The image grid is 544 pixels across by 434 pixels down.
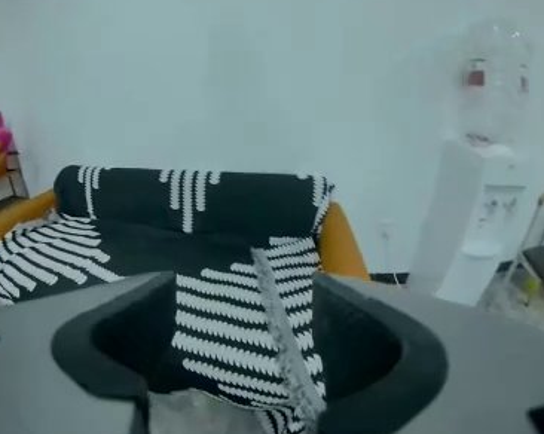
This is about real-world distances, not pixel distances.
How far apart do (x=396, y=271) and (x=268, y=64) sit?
1.230 m

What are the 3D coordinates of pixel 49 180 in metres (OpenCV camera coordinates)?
(-1.571, -0.175, 1.142)

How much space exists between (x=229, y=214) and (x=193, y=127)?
0.424m

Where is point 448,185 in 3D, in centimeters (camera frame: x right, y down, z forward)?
(76.0, -10.1, 85.4)

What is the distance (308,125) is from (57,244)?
1281 millimetres

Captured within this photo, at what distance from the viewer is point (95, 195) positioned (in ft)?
3.364

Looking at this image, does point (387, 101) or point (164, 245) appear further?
point (164, 245)

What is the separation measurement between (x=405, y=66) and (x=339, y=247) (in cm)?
74.3

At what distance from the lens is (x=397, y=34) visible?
25.39 inches

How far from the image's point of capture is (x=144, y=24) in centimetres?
65.3

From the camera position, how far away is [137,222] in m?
1.033

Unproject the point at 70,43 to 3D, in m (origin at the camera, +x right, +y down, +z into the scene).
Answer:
(-1.071, -0.874, 0.674)

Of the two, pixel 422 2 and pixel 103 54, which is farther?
pixel 103 54

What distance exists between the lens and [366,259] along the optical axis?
118.4 centimetres

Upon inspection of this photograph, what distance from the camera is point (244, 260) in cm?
87.6

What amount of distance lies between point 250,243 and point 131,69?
978 mm

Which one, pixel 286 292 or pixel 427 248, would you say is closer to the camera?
pixel 286 292

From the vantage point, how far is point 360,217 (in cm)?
106.1

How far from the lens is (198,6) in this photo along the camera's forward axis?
621mm

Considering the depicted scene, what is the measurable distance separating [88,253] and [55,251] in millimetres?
184

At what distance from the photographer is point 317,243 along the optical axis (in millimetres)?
934
